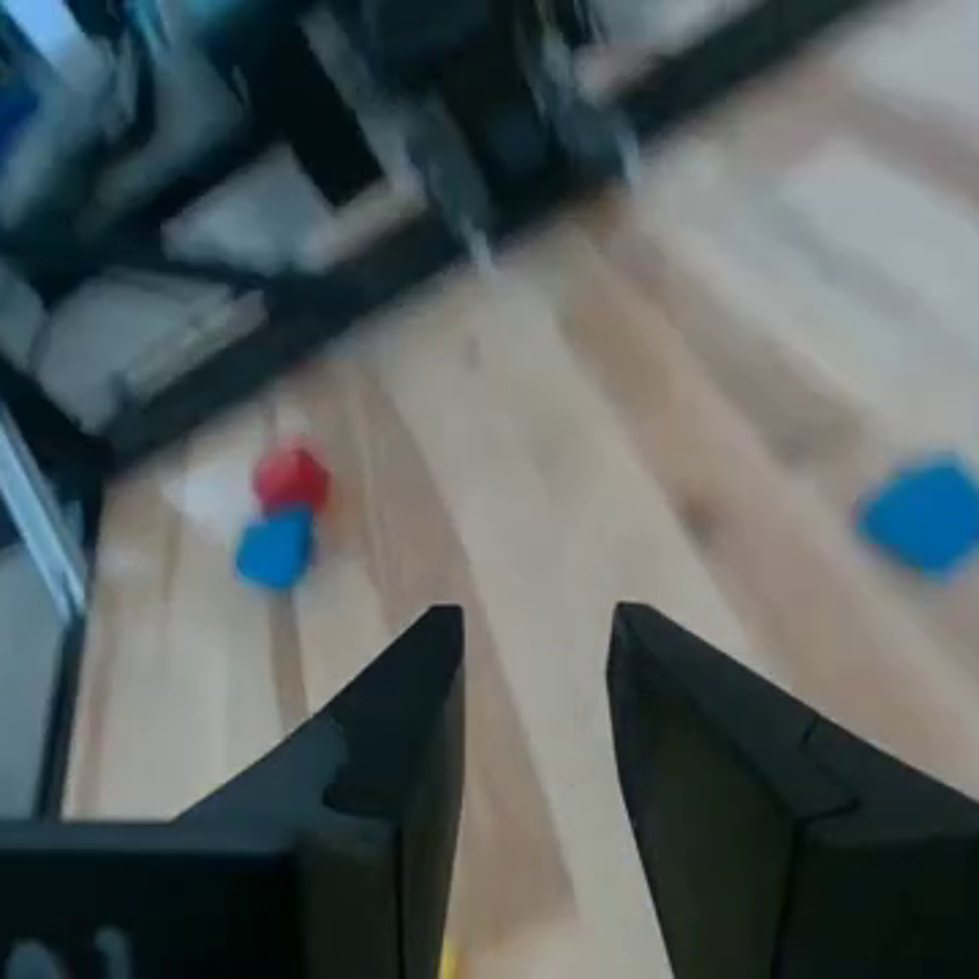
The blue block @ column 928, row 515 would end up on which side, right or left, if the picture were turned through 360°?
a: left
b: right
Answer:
b: right
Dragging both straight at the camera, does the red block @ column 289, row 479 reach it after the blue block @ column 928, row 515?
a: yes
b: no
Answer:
a: yes
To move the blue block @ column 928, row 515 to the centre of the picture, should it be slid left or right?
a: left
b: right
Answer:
a: left
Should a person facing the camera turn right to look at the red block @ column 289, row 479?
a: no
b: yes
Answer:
b: yes
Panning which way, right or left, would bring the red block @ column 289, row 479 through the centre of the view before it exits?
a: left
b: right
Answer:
a: left
